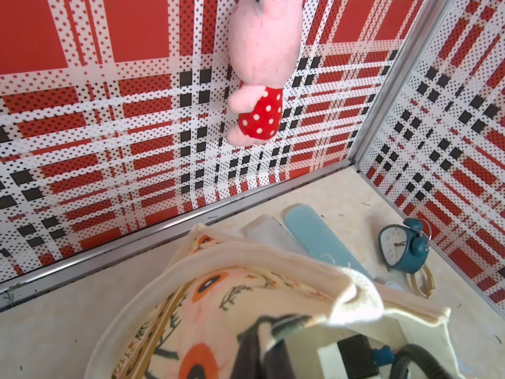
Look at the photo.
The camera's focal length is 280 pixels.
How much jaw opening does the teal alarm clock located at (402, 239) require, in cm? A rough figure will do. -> roughly 9 cm
